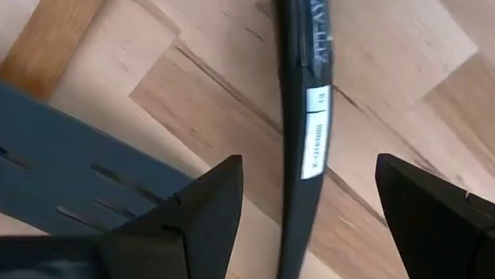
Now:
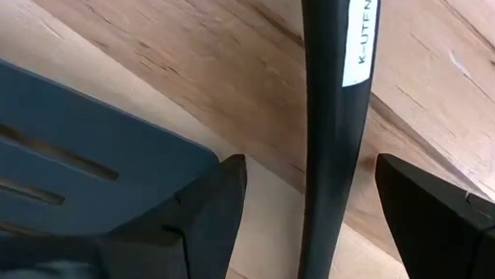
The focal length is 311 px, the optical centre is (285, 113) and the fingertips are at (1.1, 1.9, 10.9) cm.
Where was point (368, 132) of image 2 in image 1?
[328, 196]
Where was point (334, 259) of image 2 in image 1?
[302, 273]
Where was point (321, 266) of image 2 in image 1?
[291, 277]
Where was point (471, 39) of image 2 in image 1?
[401, 145]
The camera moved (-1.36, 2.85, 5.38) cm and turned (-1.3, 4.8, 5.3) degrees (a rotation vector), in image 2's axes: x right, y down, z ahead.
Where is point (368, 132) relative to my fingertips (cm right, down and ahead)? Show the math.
In image 1: (328, 196)
Lens distortion: small
With the camera's turn undone = (328, 196) rotated by (1.3, -4.8, -5.3) degrees = (309, 185)
Shift in x = 309 - 368 = -59 px
Pixels from centre = 309 - 285 = 24 px
Depth = (focal length · move right - pixels from centre · move ahead) / shift = (311 · (-1.36) - 24 · 5.38) / (-59) = (-422.96 - 129.12) / (-59) = -552.08 / (-59) = 9.4 cm
Right of the camera = (x - centre x) · depth / focal length = (368 - 285) · 9.4 / 311 = 2.5 cm
Down from the camera = (y - centre y) · depth / focal length = (132 - 113) · 9.4 / 311 = 0.6 cm
From the fingertips = (right, down, depth) - fingertips = (2.5, 0.6, 9.4) - (1.1, 1.9, 10.9) = (1.4, -1.3, -1.5) cm
Between the fingers? maybe
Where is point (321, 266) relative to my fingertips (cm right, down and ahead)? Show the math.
In image 1: (291, 277)
Lens distortion: small
With the camera's turn undone = (291, 277) rotated by (1.3, -4.8, -5.3) degrees = (280, 268)
Shift in x = 280 - 321 = -41 px
Pixels from centre = 280 - 285 = -5 px
Depth = (focal length · move right - pixels from centre · move ahead) / shift = (311 · (-1.36) - (-5) · 5.38) / (-41) = (-422.96 - (-26.9)) / (-41) = -396.06 / (-41) = 9.7 cm
Right of the camera = (x - centre x) · depth / focal length = (321 - 285) · 9.7 / 311 = 1.1 cm
Down from the camera = (y - centre y) · depth / focal length = (266 - 113) · 9.7 / 311 = 4.8 cm
From the fingertips = (right, down, depth) - fingertips = (1.1, 4.8, 9.7) - (1.1, 1.9, 10.9) = (0.0, 2.9, -1.2) cm
Between the fingers? no
